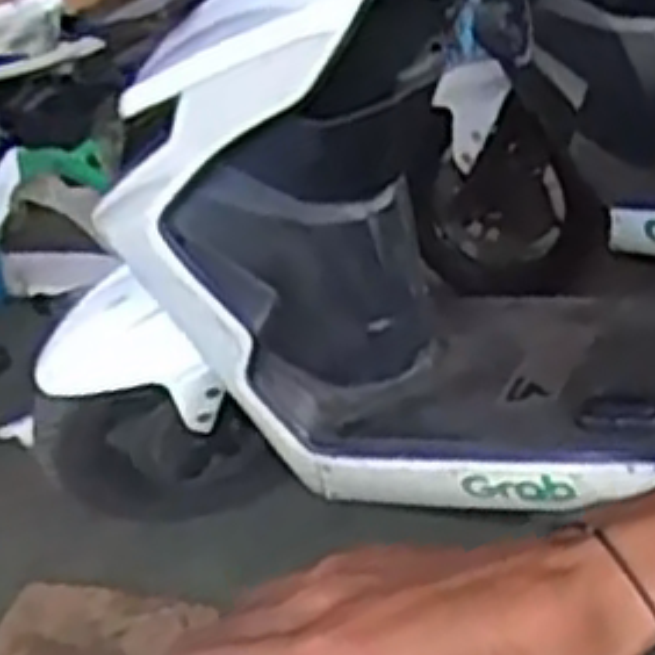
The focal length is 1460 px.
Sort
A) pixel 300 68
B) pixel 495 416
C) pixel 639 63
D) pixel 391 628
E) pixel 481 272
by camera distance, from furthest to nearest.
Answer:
pixel 481 272
pixel 639 63
pixel 495 416
pixel 300 68
pixel 391 628

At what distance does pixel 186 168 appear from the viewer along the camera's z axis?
1.709 m

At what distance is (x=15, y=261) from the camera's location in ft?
9.356

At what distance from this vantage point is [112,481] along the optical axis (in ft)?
6.967

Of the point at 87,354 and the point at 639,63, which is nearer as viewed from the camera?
the point at 87,354

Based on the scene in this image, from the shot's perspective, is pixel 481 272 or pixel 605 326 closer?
pixel 605 326

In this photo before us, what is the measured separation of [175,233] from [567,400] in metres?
0.512

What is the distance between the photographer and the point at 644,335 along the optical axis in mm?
1786

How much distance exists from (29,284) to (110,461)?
2.857ft

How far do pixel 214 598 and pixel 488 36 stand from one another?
0.958 m

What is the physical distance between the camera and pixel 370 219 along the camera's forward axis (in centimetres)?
178.2

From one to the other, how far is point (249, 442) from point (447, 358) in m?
0.429

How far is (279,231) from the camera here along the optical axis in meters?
1.690

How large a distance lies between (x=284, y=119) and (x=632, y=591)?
1.341 metres

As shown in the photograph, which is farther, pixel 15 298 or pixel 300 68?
pixel 15 298

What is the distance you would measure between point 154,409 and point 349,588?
1.705 m

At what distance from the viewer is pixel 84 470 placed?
6.819 feet

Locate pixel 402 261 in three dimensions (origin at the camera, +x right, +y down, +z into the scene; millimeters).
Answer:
(96, -84, 1846)

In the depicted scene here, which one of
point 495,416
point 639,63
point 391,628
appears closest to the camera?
point 391,628

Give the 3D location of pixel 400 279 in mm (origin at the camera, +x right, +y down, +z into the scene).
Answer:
(94, -61, 1861)

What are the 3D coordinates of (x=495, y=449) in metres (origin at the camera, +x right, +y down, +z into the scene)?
(0.205, 0.148, 1.760)

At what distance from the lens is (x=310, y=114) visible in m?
1.653

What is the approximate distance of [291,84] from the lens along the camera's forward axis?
5.347ft
